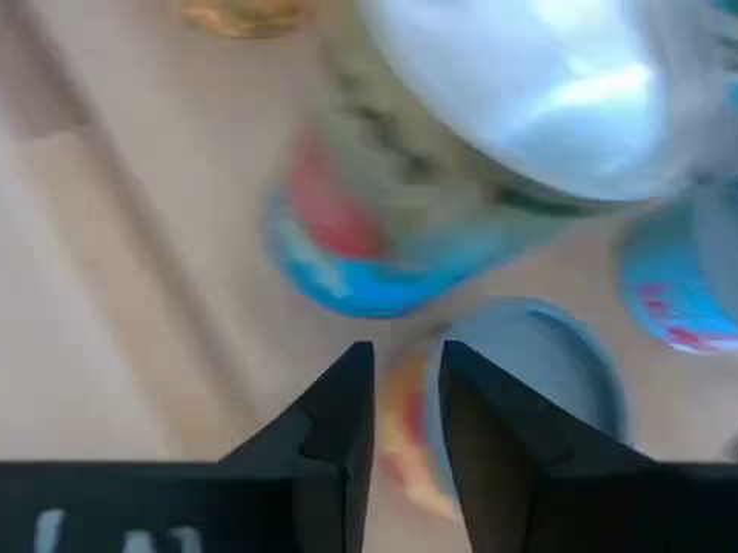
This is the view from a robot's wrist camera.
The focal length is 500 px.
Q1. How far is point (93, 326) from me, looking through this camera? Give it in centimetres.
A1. 17.0 centimetres.

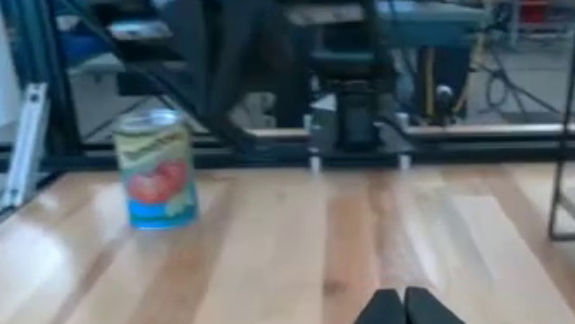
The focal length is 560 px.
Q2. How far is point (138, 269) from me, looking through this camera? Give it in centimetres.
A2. 46.3 centimetres.

